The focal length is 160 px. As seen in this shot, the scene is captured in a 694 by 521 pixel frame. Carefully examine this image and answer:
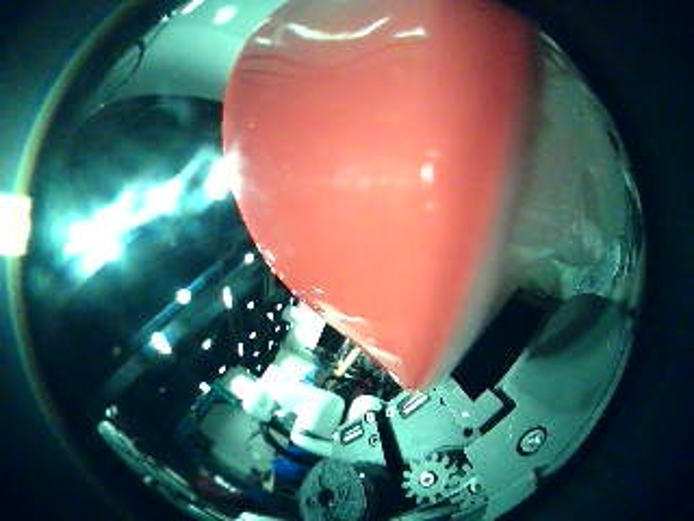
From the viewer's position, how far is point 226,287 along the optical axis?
3.291 m
